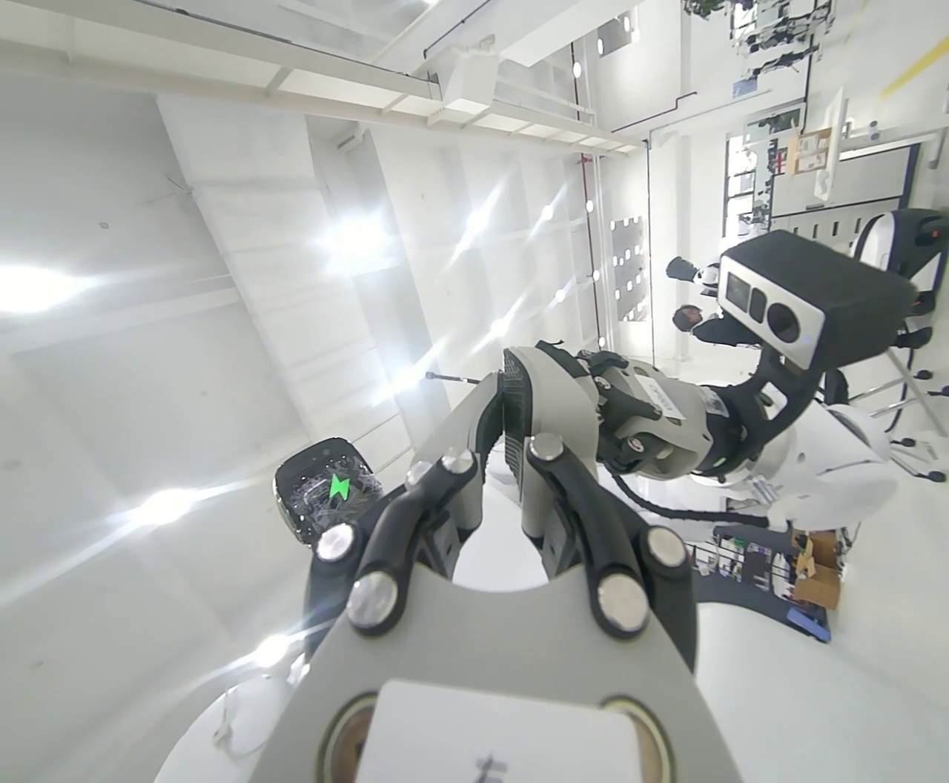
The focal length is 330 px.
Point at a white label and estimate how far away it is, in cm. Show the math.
Pixel: (426, 732)
Endpoints: (370, 731), (635, 731)
Size in the image = 635 − 370 = 265 px
Real size ≈ 3.7 cm
Depth = focal length × real size ÷ size in the image = 330 × 3.7 ÷ 265 = 4.6 cm
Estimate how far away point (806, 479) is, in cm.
22.2
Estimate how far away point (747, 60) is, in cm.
463.5
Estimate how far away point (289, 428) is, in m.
5.030
